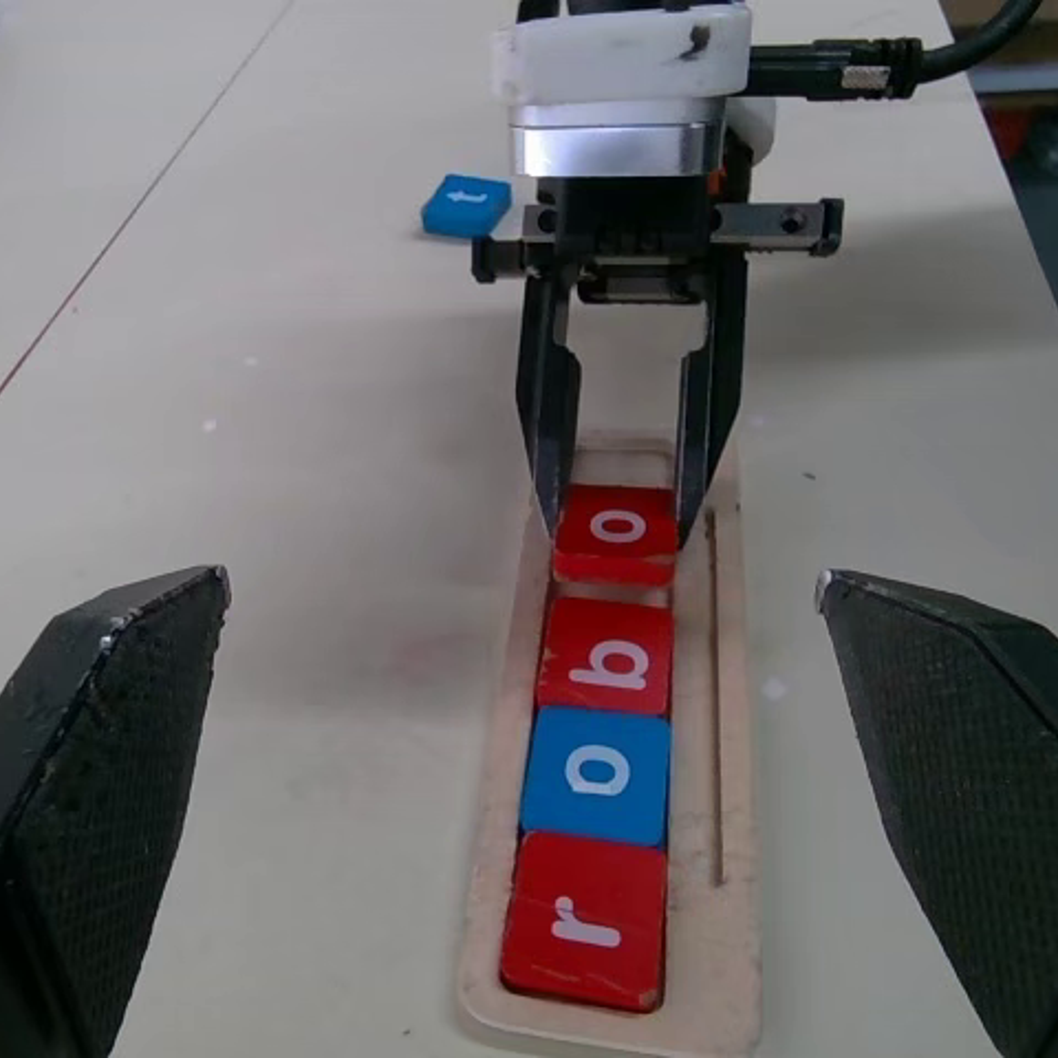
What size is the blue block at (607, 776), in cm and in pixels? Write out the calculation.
Actual span ~ 3.1 cm
Edges: (528, 767), (666, 783)
Span in pixels = sqrt((666 - 528)**2 + (783 - 767)**2) = 139 px
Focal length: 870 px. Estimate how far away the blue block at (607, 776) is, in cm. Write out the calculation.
Depth = focal length * actual span / span in pixels = 870 * 3.1 / 139 = 19.4 cm
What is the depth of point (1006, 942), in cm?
6.9
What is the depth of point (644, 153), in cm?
16.2
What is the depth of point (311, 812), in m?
0.20
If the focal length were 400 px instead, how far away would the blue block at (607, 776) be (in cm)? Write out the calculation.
Depth = focal length * actual span / span in pixels = 400 * 3.1 / 139 = 8.9 cm
